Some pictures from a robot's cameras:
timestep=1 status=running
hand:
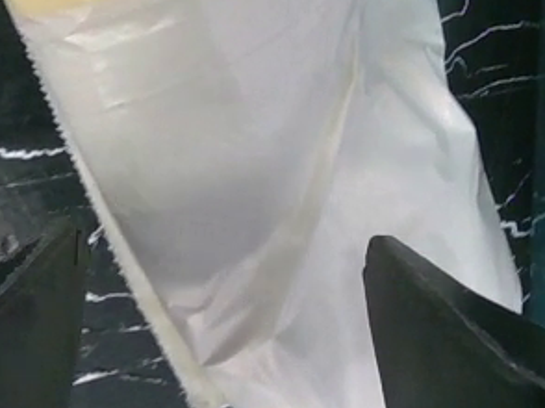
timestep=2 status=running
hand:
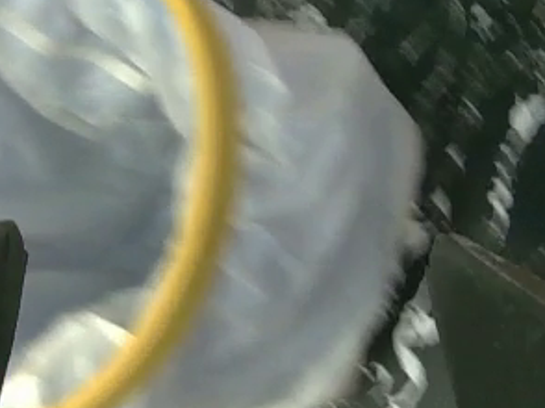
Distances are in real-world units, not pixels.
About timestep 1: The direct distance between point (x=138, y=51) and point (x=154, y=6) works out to 0.8 cm.
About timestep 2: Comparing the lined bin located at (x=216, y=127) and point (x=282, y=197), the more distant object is point (x=282, y=197).
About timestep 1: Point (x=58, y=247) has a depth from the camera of 13.2 cm.
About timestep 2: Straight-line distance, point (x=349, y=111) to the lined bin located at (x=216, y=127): 10.1 cm.
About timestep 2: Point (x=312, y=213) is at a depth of 34.6 cm.
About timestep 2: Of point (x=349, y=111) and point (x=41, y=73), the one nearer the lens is point (x=349, y=111).
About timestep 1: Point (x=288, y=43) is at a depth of 13.5 cm.
